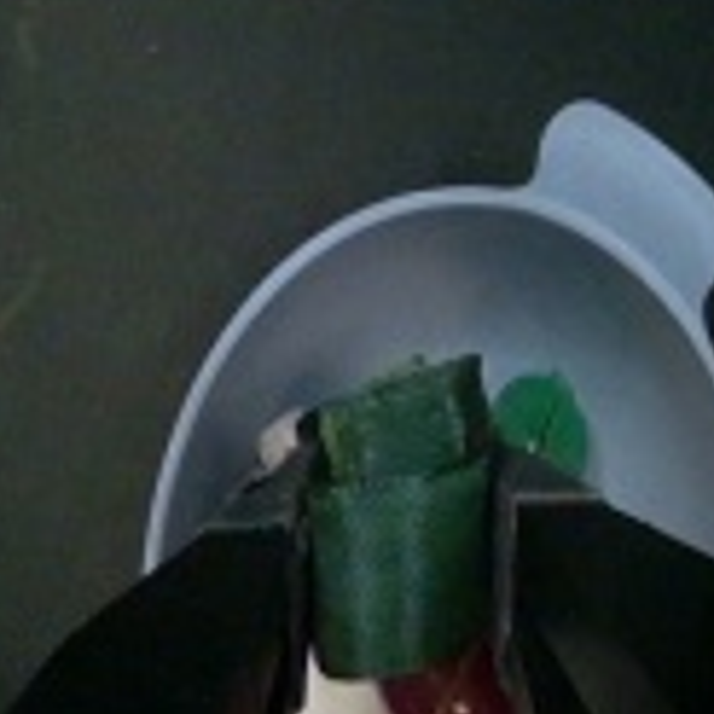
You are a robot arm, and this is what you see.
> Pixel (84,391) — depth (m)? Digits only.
0.217
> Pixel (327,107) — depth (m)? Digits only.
0.223
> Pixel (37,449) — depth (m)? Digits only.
0.216
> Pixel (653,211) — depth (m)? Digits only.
0.218
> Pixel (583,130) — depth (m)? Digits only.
0.221
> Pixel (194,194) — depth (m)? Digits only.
0.221
